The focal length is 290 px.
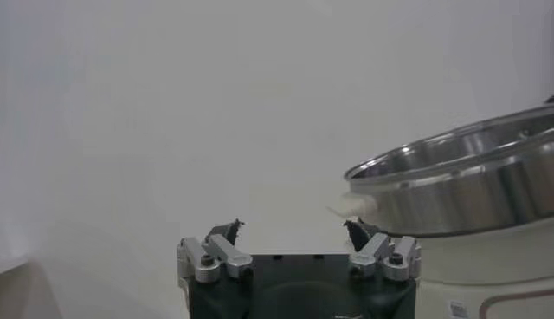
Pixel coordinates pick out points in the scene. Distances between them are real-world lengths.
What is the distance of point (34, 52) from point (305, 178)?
0.57 metres

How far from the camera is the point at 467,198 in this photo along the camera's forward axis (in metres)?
0.25

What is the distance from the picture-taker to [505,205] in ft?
0.79

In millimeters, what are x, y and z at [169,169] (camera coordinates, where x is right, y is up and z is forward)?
(-215, -17, 561)

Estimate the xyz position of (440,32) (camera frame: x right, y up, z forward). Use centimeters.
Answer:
(29.9, 23.6, 52.2)

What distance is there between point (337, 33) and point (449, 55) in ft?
0.73

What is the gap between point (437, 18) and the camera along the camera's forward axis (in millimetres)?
515

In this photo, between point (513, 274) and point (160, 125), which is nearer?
point (513, 274)

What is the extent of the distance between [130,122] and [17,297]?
0.45 metres

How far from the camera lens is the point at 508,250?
0.24 metres

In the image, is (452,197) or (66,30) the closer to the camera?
(452,197)

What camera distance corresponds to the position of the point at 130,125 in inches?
21.65

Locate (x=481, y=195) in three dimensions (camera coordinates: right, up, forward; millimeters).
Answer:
(177, -30, 246)

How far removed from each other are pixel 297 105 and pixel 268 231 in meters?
0.26

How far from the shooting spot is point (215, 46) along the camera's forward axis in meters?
0.53

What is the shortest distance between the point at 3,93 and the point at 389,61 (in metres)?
0.73

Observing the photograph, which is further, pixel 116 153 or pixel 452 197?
pixel 116 153

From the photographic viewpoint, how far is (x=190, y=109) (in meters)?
0.54

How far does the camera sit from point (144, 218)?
1.885 ft

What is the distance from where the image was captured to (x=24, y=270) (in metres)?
0.59

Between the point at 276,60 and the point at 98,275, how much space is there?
569mm
